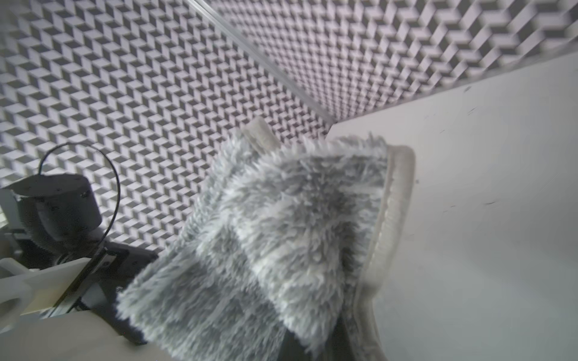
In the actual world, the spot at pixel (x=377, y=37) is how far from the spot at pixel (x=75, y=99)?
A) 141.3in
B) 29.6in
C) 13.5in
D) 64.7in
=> B)
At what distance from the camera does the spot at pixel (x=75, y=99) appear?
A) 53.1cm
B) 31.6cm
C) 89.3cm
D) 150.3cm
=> A)
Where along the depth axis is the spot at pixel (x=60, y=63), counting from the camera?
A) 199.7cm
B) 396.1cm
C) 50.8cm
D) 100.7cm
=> C)
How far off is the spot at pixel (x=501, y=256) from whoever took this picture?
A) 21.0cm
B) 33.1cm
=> A)
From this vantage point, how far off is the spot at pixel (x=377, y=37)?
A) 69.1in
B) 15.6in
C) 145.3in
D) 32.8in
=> B)
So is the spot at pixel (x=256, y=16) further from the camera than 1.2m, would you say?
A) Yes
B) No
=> B)
